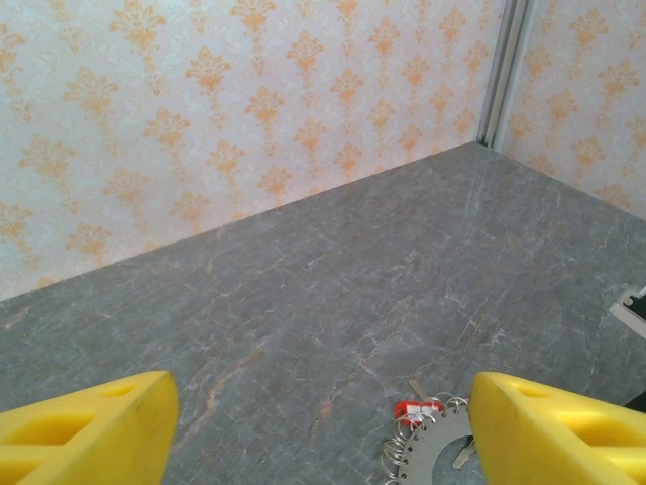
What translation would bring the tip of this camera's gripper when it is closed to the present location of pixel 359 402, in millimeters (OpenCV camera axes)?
(39, 119, 290)

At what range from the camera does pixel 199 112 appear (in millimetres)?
537

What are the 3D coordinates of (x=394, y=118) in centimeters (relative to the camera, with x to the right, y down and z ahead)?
(13.7, -22.5, 71.5)

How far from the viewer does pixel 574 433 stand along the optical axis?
70 millimetres

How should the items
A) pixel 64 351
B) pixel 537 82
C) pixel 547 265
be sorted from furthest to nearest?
pixel 537 82 > pixel 547 265 > pixel 64 351

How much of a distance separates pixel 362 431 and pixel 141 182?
42.4 cm

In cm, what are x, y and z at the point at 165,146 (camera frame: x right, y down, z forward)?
(-20.7, -13.2, 53.6)

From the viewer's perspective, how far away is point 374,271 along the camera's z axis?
0.527m

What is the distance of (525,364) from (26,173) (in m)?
0.605

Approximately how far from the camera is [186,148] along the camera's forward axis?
553mm

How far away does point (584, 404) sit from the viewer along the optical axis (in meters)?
0.073

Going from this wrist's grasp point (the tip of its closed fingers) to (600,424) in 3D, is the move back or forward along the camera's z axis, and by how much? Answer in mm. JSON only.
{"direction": "back", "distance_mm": 23}

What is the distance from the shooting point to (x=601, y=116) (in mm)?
657

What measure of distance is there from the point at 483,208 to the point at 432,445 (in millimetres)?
399

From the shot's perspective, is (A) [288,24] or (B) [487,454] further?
(A) [288,24]

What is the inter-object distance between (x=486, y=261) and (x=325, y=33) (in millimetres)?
392

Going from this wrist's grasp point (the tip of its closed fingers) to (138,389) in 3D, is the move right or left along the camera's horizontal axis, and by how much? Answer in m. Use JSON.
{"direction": "left", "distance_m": 0.037}

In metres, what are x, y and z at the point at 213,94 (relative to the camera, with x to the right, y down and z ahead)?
(-0.141, -0.201, 0.534)

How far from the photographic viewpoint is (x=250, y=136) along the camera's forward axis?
59.3cm

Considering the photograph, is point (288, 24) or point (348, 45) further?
point (348, 45)

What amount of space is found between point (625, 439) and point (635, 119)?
744 mm

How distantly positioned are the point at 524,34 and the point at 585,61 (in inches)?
4.79

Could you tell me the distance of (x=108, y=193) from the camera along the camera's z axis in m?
0.530

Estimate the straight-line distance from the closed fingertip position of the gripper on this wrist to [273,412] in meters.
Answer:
0.316

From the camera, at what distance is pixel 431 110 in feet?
2.464

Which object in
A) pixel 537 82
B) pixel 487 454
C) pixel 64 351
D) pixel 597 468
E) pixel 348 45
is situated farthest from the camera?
pixel 537 82
